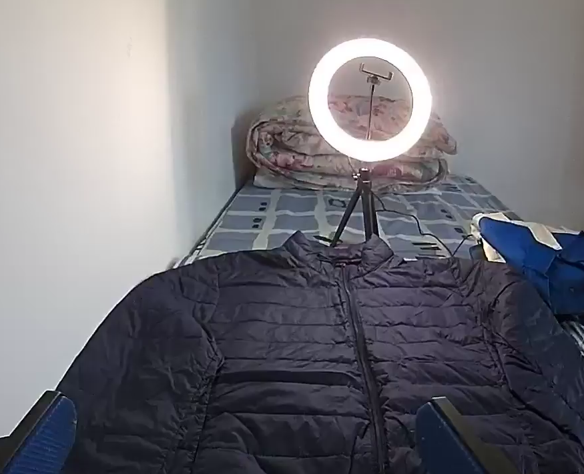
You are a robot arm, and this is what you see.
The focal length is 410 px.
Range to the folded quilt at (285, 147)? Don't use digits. fifty-five inches
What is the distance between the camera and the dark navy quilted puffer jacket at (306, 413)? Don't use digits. eighteen inches
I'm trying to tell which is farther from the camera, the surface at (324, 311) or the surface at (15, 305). the surface at (324, 311)
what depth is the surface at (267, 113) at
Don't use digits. fifty-five inches
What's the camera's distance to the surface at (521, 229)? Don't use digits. thirty inches
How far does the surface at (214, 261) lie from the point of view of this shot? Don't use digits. thirty-two inches
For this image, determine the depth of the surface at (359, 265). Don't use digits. thirty-two inches
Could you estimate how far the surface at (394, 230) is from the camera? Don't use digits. forty-four inches
